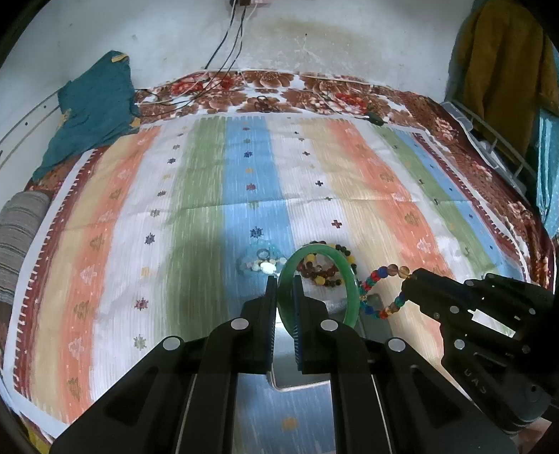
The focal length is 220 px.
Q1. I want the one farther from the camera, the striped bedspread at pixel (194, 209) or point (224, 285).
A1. the striped bedspread at pixel (194, 209)

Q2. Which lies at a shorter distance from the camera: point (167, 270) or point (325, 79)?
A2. point (167, 270)

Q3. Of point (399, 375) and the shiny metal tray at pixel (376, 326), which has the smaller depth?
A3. point (399, 375)

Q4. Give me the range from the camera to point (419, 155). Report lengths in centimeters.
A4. 61.7 centimeters

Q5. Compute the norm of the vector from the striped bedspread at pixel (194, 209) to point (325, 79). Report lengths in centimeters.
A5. 83.6 centimeters

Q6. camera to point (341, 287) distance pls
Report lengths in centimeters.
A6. 31.3 centimeters

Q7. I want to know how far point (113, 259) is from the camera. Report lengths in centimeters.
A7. 29.5 centimeters

